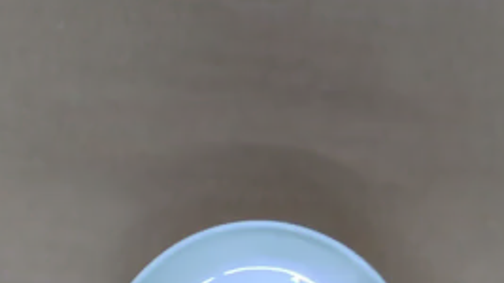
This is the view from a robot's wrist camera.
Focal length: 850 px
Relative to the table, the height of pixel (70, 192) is 0.0 centimeters.
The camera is 28.1 centimeters above the table.
